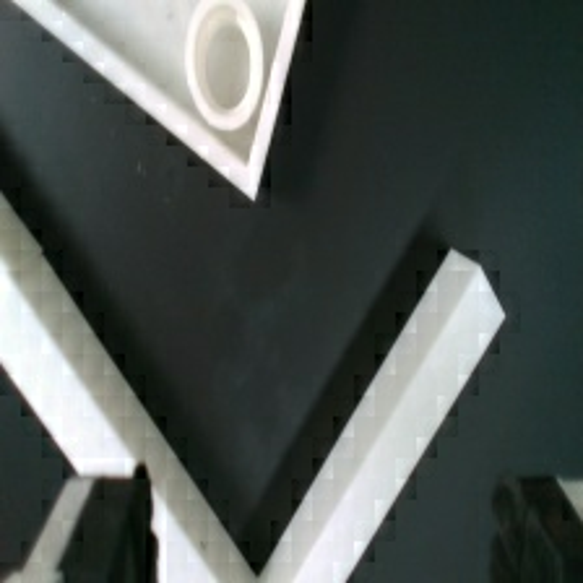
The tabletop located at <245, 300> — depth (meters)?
Looks like 0.217 m.
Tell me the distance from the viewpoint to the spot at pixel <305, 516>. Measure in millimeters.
I'd say 222 mm.
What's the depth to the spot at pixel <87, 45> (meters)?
Approximately 0.169 m.
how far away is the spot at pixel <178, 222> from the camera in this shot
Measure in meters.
0.209 m or so.
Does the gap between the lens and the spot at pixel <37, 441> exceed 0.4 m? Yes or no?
No
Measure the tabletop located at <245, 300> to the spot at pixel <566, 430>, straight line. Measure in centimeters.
19.4 cm
